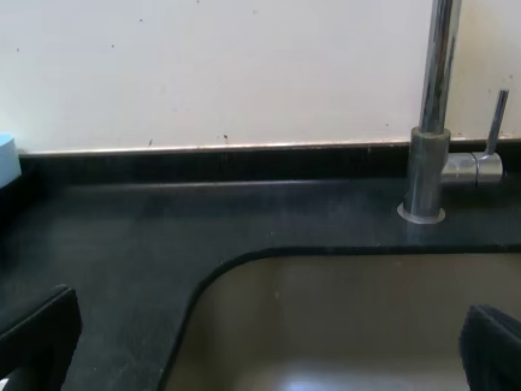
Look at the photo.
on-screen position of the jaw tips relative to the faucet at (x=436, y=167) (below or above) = below
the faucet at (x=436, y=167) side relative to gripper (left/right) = right
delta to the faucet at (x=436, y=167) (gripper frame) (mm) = right by 158 / down by 102 / forward by 277
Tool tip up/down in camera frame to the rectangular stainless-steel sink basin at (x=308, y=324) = down
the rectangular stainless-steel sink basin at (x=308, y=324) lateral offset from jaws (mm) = right by 31
